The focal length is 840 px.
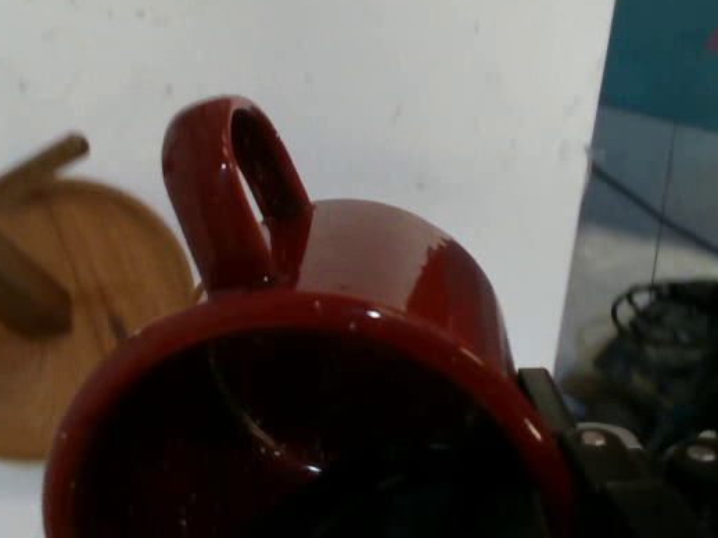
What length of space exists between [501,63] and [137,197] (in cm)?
21.6

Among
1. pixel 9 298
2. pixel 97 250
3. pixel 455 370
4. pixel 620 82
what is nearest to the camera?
pixel 455 370

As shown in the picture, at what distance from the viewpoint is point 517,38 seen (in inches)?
19.09

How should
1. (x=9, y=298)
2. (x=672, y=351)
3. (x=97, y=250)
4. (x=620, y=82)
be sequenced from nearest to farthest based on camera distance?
(x=9, y=298) → (x=97, y=250) → (x=672, y=351) → (x=620, y=82)

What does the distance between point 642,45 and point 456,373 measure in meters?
0.95

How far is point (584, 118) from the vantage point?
0.47 m

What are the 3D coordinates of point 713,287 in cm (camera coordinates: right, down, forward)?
(36.2, 1.9, 86.3)

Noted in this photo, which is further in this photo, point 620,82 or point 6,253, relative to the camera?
point 620,82

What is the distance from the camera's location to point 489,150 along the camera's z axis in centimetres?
46.3

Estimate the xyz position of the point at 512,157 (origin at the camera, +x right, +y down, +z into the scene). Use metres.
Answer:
(0.084, -0.061, 0.461)

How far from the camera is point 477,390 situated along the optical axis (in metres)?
0.13

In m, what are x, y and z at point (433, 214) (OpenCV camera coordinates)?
(0.040, -0.030, 0.451)

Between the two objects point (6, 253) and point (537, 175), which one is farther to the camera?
point (537, 175)

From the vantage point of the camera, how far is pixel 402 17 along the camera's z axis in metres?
0.49

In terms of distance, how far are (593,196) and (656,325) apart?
0.28m

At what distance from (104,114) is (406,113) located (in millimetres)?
169

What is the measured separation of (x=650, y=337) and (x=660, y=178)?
1.064 feet

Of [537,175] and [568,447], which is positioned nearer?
[568,447]

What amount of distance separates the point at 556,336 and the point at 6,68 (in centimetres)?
34.0

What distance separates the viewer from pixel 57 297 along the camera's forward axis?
1.320ft

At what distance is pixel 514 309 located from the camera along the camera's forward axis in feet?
1.42

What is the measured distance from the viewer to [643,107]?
110.1 cm

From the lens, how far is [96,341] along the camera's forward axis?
0.42 metres
